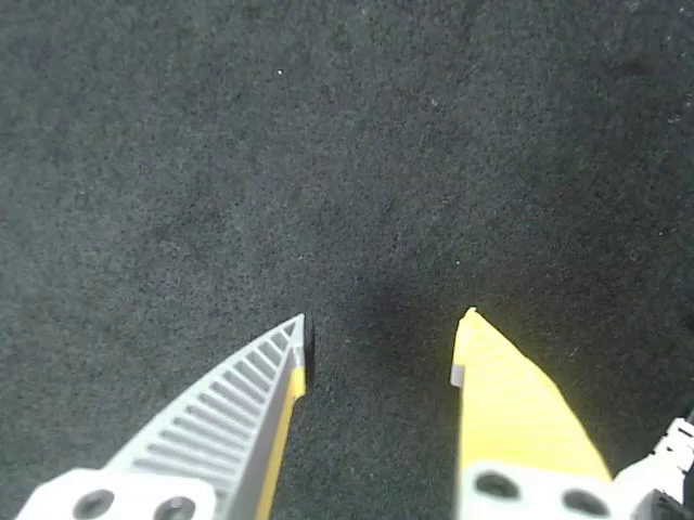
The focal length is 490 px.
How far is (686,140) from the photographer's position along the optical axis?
0.15 metres

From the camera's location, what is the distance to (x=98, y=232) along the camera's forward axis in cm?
14.7

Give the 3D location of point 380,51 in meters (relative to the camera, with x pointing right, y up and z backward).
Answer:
(0.013, 0.058, -0.142)

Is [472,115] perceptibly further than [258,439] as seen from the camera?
Yes

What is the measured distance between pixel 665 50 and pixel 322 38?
10.0cm

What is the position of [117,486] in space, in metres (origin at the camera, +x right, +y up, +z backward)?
(-0.032, -0.034, -0.072)

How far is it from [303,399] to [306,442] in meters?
0.01

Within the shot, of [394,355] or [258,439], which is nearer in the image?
[258,439]

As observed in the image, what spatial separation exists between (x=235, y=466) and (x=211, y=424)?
1.1cm

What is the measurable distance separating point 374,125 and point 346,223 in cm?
3.0

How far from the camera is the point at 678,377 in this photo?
0.15 meters

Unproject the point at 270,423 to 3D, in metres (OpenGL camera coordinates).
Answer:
(-0.013, -0.033, -0.096)

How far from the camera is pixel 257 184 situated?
0.15 m

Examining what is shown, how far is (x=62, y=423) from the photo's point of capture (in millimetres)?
154

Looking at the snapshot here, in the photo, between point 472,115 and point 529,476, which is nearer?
point 529,476

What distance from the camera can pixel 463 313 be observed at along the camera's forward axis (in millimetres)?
151

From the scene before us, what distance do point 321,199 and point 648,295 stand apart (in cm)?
10.4

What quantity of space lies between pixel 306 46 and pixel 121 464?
4.52 inches

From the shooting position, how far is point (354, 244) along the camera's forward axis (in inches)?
5.83

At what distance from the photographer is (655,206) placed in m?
0.15

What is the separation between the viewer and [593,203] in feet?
0.48
